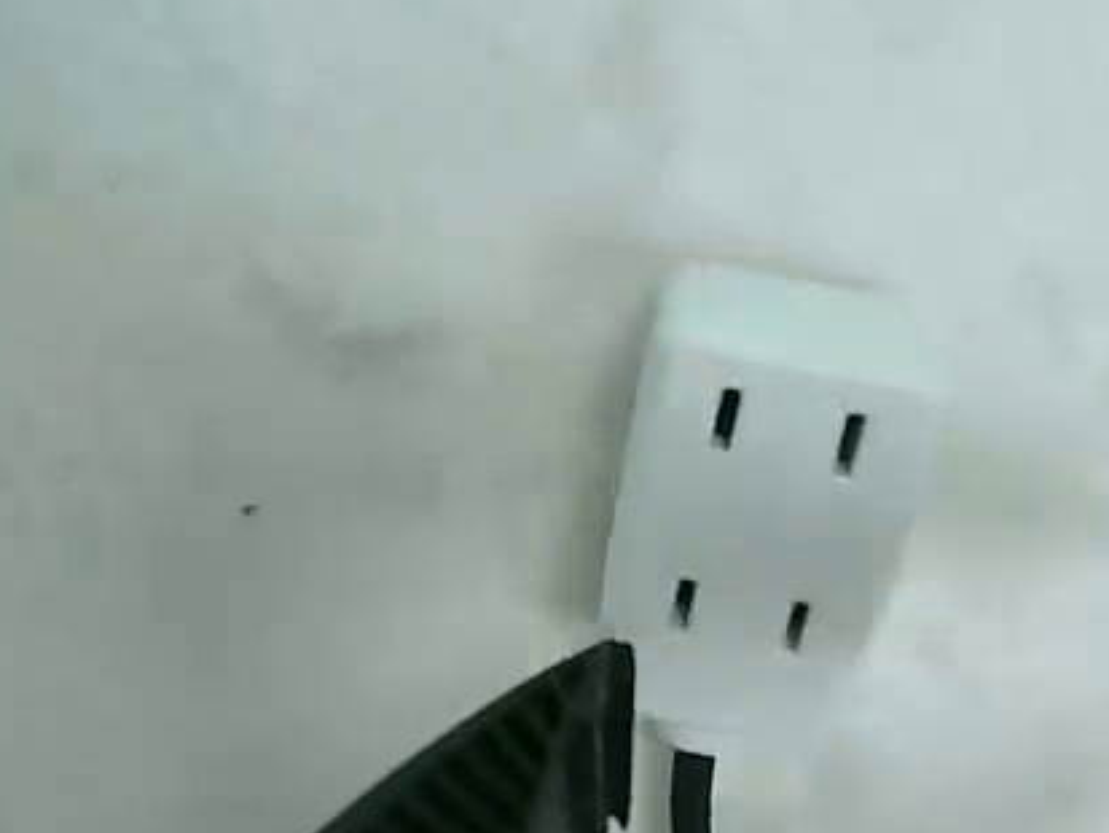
**When the white two-prong plug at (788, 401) is dragged toward the photo's centre, which side of it trails, right or left?
(1) left
(2) right**
(2) right

**Assuming x increases rightward, does the white two-prong plug have a larger x-coordinate than the image's centre pixel?
(1) no
(2) yes**
(2) yes

